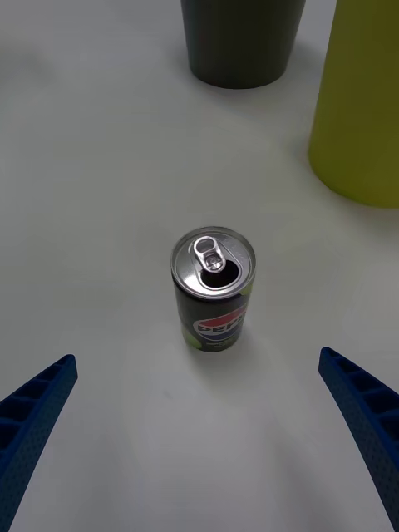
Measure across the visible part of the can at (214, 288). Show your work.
True span ≈ 4.5 cm
Edges: (174, 288), (251, 288)
Apparent span = 251 - 174 = 77 px
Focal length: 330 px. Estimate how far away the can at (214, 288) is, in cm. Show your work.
Distance from the camera = focal length × true span / apparent span = 330 × 4.5 / 77 = 19.3 cm
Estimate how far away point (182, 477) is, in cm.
21.3
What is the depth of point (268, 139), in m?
0.407
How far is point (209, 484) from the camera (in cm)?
21.1
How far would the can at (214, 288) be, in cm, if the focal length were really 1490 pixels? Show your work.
Distance from the camera = focal length × true span / apparent span = 1490 × 4.5 / 77 = 87.1 cm
